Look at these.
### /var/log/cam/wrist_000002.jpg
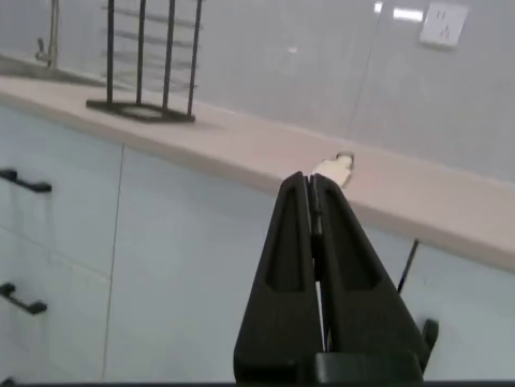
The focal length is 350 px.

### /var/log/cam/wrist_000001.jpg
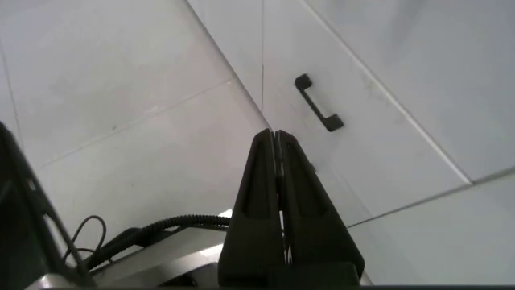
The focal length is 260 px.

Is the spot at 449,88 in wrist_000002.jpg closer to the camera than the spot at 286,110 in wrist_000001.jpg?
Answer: no
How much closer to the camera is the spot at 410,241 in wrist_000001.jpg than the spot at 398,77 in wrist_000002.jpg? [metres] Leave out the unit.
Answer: 0.427
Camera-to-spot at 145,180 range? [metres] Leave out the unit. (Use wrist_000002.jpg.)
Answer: 0.511
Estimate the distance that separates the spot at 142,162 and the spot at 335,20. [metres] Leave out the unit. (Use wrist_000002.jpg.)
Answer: 0.636
